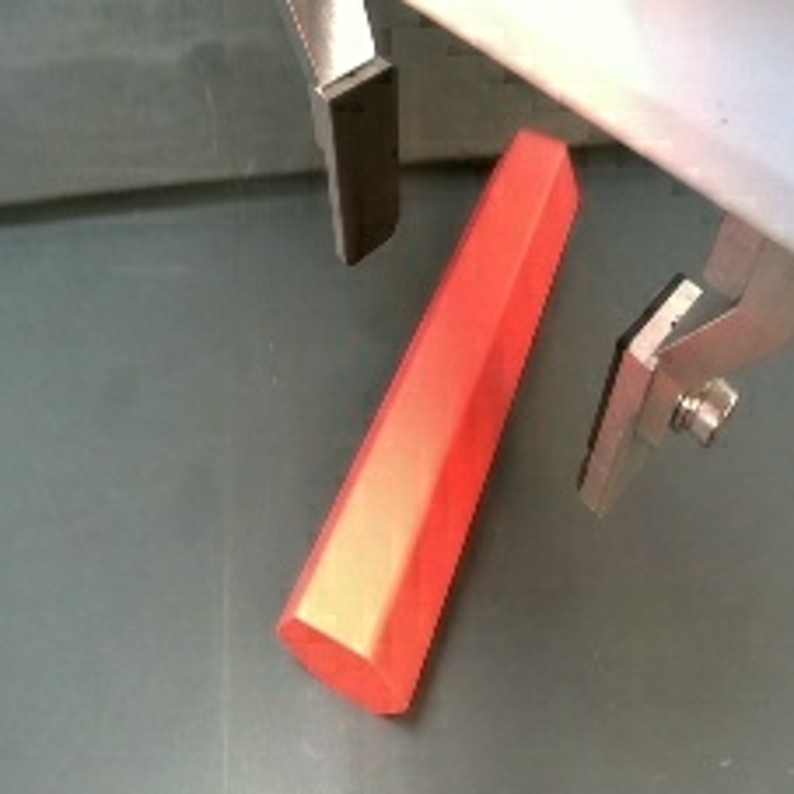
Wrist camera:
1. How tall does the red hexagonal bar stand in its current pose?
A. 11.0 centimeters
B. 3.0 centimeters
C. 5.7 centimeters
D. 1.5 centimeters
B.
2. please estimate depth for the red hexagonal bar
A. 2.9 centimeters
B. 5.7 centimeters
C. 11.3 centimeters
C.
